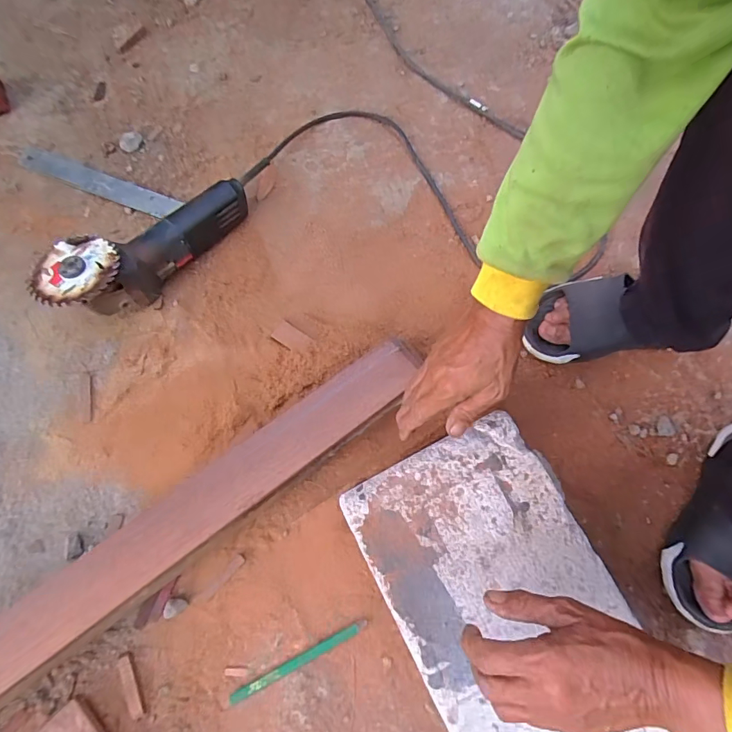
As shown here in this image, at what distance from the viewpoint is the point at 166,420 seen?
54.6 centimetres

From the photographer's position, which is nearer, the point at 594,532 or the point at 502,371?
the point at 502,371

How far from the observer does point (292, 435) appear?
19.29 inches

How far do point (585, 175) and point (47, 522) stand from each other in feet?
2.183

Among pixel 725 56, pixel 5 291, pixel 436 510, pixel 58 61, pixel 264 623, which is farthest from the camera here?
pixel 58 61

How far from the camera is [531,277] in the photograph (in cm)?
32.4

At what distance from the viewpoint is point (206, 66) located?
2.374 ft

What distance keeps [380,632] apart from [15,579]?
436 mm

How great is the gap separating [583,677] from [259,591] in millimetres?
355

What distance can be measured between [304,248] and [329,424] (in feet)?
0.929

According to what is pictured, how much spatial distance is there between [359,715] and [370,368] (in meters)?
0.381

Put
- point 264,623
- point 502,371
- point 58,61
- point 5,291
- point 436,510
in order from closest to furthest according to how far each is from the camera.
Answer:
point 502,371 → point 436,510 → point 264,623 → point 5,291 → point 58,61

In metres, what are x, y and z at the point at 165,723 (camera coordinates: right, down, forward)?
(-0.221, 0.396, 0.479)

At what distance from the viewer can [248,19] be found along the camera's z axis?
29.97 inches

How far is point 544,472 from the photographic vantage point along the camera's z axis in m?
0.430

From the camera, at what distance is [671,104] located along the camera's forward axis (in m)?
0.251

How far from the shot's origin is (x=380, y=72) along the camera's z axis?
2.340ft

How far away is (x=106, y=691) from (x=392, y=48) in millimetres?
997

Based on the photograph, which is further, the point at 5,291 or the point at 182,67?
the point at 182,67

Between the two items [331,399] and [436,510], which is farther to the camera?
[331,399]

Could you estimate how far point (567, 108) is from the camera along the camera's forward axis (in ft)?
0.884

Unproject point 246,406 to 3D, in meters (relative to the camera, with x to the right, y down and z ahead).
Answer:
(-0.146, 0.050, 0.530)

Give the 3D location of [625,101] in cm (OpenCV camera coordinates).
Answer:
(15.2, -15.5, 25.4)
